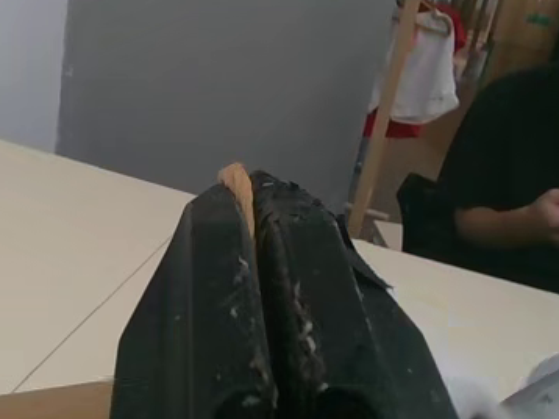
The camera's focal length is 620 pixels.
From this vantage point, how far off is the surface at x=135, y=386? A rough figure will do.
6 cm
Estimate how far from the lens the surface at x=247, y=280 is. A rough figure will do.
7 cm
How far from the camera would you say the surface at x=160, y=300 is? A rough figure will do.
7 cm
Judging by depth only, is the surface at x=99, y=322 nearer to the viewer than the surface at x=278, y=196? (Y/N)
N
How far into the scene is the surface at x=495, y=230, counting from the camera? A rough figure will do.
95 cm
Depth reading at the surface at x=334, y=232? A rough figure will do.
8 cm
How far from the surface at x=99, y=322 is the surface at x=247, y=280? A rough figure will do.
40 cm
